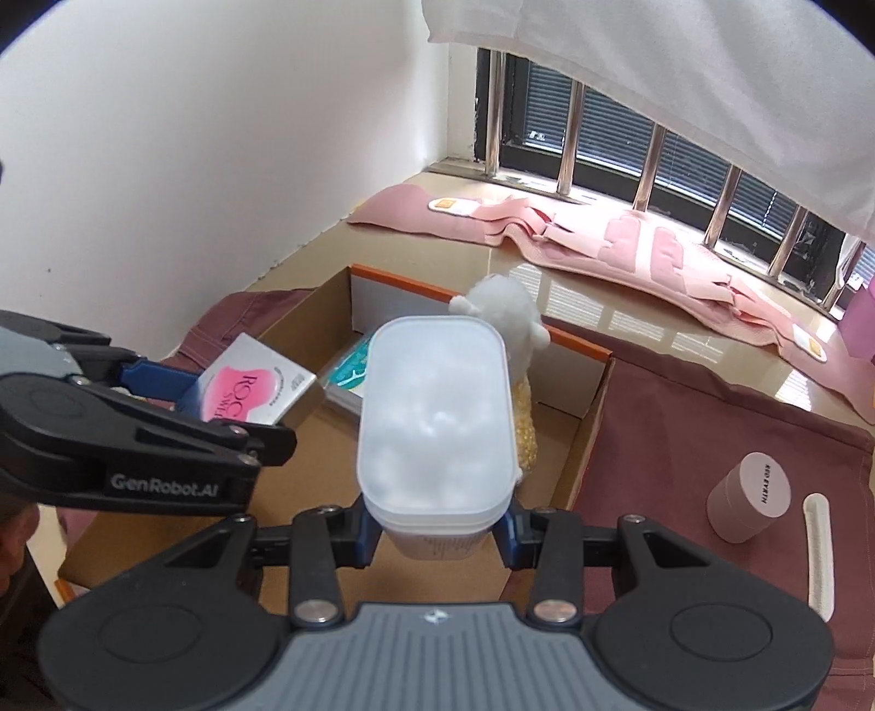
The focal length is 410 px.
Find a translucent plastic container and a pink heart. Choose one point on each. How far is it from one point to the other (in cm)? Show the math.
Translucent plastic container: at (438, 470), depth: about 9.6 cm
Pink heart: at (235, 393), depth: about 18.9 cm
Difference across the image: about 10.4 cm
Depth difference = 18.9 - 9.6 = 9.3 cm
Distance = sqrt(difference across the image^2 + depth difference^2) = sqrt(10.4^2 + 9.3^2) = 14.0 cm
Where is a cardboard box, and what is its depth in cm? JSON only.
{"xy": [362, 297], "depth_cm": 34.1}
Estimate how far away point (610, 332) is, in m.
0.390
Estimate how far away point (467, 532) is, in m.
0.094
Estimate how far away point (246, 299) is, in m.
0.388
